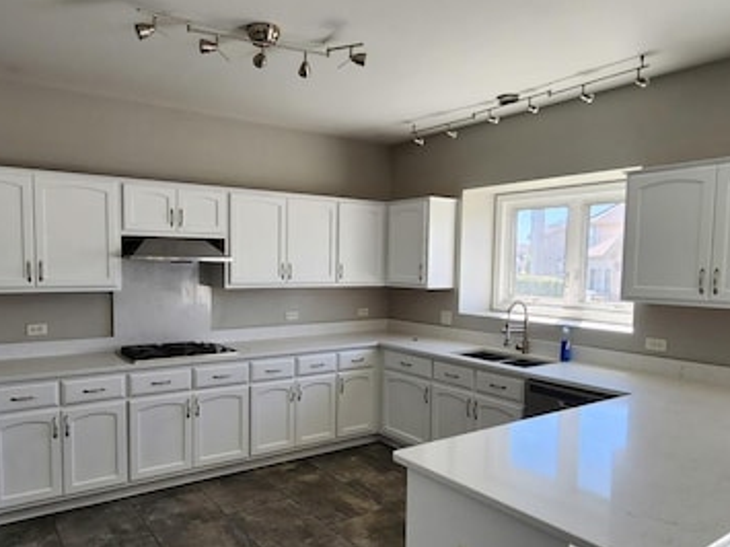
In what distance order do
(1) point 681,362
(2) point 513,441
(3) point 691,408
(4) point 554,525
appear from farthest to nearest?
(1) point 681,362 > (3) point 691,408 > (2) point 513,441 > (4) point 554,525

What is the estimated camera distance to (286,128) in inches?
186

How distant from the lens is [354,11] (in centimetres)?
258

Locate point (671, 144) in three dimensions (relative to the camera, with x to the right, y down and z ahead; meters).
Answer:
(1.74, -0.73, 3.45)

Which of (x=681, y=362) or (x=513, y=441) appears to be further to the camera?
(x=681, y=362)

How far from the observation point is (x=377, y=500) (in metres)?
3.53

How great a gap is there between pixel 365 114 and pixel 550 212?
5.26 ft

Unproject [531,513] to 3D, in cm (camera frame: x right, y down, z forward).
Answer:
(43, 63, 147)

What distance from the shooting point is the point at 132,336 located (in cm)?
389

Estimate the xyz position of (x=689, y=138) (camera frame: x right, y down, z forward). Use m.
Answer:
(1.80, -0.74, 3.38)

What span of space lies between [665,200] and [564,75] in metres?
0.94

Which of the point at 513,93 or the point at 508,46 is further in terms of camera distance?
the point at 513,93

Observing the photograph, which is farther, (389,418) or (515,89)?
(389,418)

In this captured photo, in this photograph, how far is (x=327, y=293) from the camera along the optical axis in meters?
5.04

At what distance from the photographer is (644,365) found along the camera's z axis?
11.6ft

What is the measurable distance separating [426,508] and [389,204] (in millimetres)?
3423

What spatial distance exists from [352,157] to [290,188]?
74 centimetres

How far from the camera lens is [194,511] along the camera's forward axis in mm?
3298

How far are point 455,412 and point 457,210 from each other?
5.60 feet

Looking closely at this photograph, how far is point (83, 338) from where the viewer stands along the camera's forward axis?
3.69 metres

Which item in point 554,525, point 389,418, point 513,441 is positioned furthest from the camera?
point 389,418

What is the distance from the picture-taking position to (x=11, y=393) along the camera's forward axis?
297cm

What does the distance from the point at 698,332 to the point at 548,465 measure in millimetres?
1975
